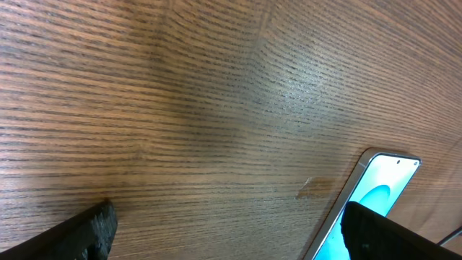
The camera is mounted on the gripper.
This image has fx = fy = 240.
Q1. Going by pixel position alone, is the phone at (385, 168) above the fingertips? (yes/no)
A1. Yes.

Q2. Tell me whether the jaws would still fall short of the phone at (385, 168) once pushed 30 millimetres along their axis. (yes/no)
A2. yes

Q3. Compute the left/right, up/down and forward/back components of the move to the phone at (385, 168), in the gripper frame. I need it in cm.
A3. You'd move 11.2 centimetres right, 2.6 centimetres down and 6.8 centimetres forward.

